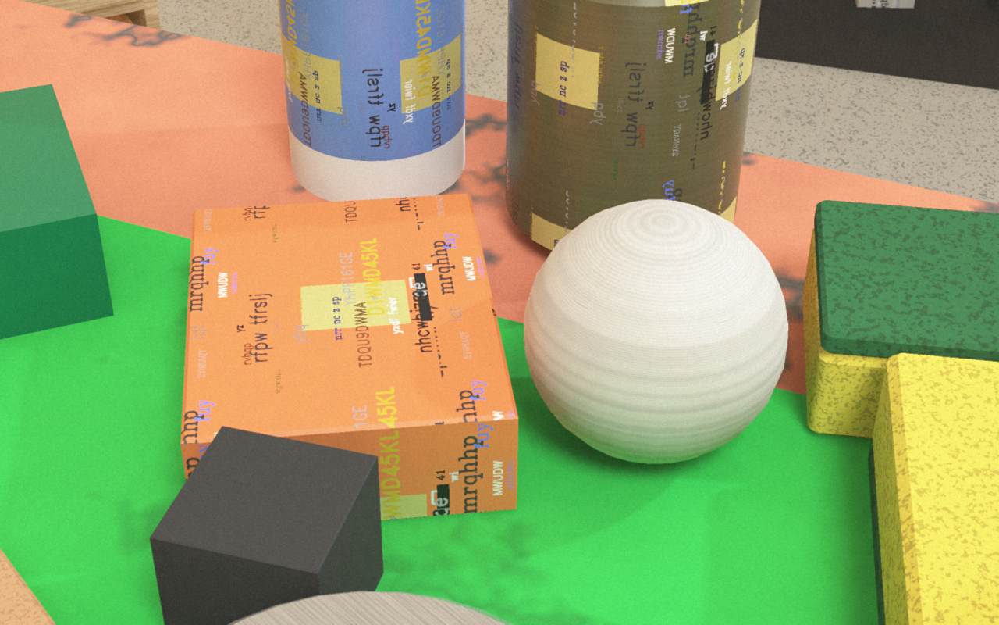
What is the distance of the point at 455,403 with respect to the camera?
322 millimetres

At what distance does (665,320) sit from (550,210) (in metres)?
0.096

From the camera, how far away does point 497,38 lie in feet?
6.959

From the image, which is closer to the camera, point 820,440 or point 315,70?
point 820,440

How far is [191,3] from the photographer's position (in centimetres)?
220.0

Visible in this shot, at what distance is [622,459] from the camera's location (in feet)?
1.145

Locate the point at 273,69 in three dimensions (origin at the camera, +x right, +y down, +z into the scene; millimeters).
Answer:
(-72, -77, 499)

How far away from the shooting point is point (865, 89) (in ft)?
6.611

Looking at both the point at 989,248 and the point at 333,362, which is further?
the point at 989,248

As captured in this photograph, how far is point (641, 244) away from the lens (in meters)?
0.318

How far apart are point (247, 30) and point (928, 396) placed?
6.258 ft

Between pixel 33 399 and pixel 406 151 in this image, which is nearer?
pixel 33 399

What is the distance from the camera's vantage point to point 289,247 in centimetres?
36.8

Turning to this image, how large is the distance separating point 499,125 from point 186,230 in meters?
0.103

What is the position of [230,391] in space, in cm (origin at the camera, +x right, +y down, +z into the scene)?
(-5.6, 1.6, 32.5)

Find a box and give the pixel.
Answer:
(356, 344)

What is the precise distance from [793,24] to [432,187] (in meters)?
1.798

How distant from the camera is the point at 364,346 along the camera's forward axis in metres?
0.337
